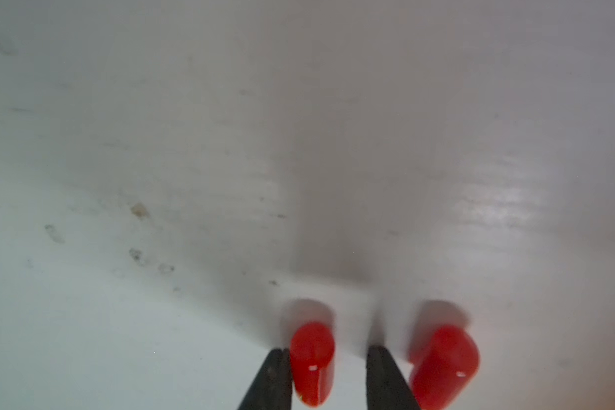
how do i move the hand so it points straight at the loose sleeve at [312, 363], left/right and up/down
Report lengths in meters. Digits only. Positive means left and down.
0.005, -0.008
